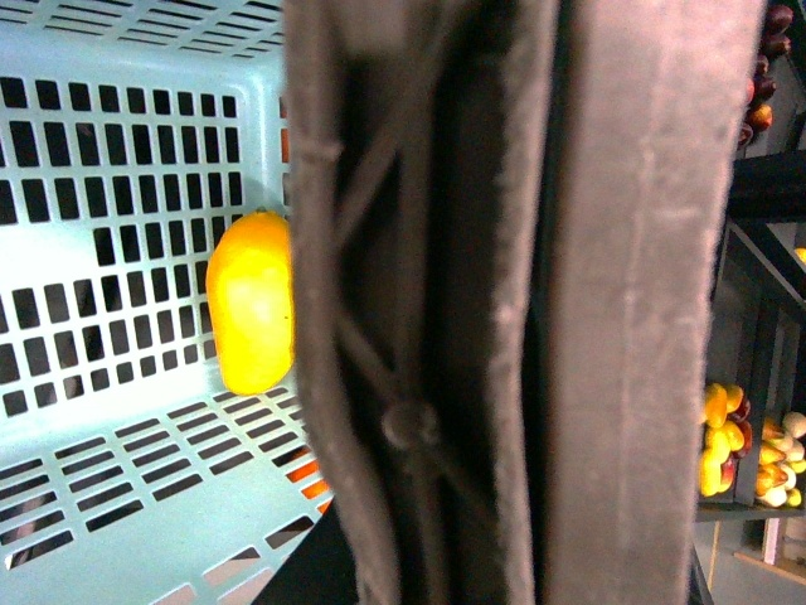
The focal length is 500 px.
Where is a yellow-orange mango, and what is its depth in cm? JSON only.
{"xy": [253, 319], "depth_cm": 28.4}
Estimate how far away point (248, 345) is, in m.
0.29
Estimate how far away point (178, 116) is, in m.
0.28
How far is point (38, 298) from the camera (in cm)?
25.8
